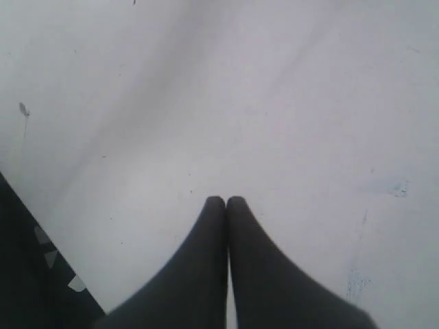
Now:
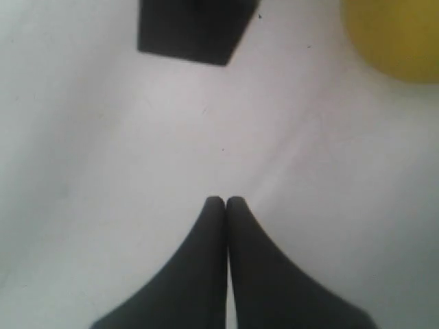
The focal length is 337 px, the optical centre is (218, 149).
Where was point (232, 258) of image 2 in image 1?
on the gripper
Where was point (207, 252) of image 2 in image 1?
on the gripper
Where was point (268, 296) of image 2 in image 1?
on the gripper
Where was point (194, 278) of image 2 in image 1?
on the gripper
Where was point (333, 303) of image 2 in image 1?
on the gripper
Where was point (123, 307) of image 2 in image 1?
on the gripper
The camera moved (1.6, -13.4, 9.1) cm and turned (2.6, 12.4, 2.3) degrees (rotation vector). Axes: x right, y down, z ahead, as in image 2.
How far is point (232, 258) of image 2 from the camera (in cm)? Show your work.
Match in image 1: it moves with the camera, so can't triangulate
Estimated depth: about 8.1 cm
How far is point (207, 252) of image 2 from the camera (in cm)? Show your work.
Match in image 1: it moves with the camera, so can't triangulate
Estimated depth: about 8.1 cm
